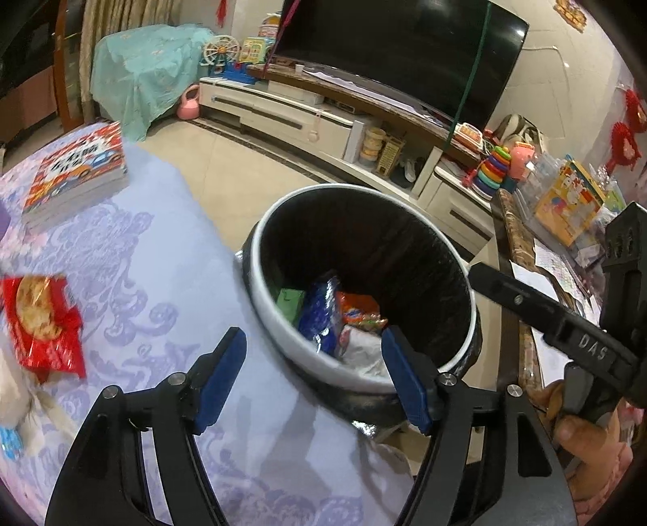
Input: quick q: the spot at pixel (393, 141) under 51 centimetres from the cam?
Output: no
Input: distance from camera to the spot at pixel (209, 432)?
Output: 11.8 centimetres
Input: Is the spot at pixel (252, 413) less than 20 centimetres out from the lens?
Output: yes
